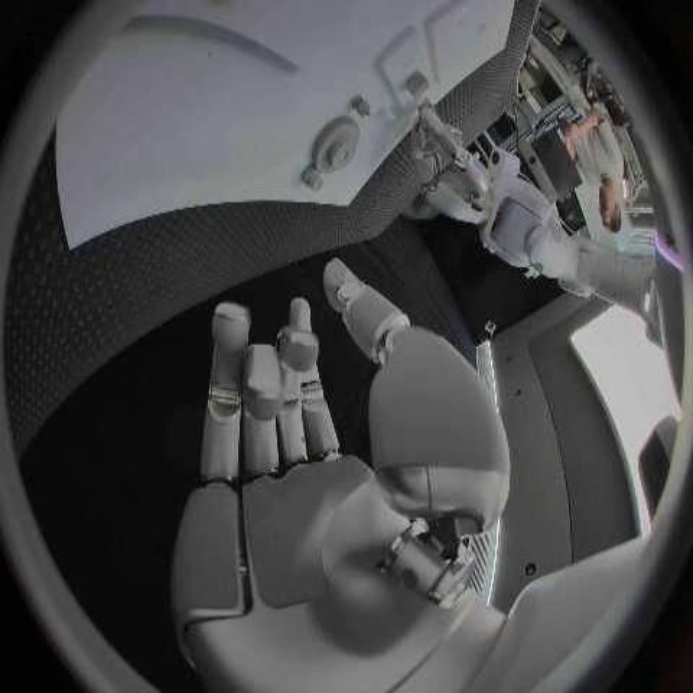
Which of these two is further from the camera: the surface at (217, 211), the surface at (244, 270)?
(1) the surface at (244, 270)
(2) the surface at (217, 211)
1
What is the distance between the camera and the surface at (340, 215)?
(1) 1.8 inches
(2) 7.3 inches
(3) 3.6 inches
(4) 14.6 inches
4
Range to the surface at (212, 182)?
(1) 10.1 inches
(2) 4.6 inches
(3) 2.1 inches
2
